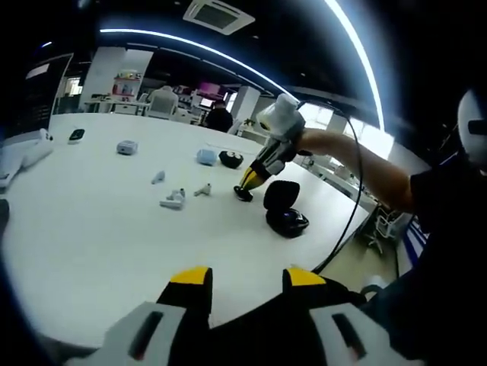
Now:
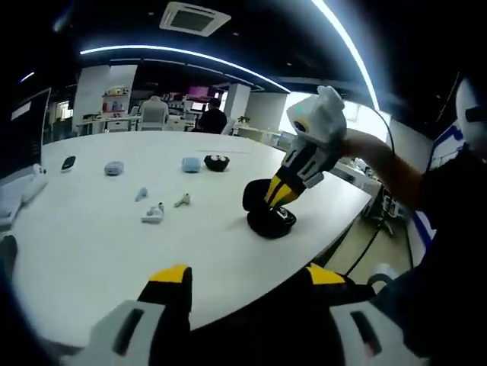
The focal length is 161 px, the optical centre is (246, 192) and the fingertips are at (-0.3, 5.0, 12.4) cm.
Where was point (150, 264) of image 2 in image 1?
[169, 253]
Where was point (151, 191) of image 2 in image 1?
[168, 176]
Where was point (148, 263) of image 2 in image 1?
[167, 252]
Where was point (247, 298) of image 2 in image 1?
[264, 297]
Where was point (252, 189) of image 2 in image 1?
[274, 188]
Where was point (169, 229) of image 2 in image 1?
[189, 218]
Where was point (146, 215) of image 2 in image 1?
[166, 199]
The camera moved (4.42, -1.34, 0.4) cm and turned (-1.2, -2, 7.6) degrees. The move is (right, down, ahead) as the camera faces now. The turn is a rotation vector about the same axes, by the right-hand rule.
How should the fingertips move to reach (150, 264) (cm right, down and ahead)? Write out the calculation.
Match in image 1: (169, 253)
Lens distortion: too large to triangulate
Depth by eye ≈ 14.2 cm
Right of the camera ≈ -10.7 cm
Down from the camera ≈ 7.9 cm
From the fingertips = (right, down, depth) − fingertips = (-10.7, 7.9, 14.2) − (-0.3, 5.0, 12.4) = (-10.4, 2.9, 1.8) cm
Between the fingers? no
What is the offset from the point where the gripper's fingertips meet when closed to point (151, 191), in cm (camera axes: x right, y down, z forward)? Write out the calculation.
Match in image 1: (168, 176)
Lens distortion: too large to triangulate
Depth by eye ≈ 27.2 cm
Right of the camera ≈ -18.3 cm
Down from the camera ≈ -0.2 cm
From the fingertips = (right, down, depth) − fingertips = (-18.3, -0.2, 27.2) − (-0.3, 5.0, 12.4) = (-18.0, -5.2, 14.8) cm
Between the fingers? no
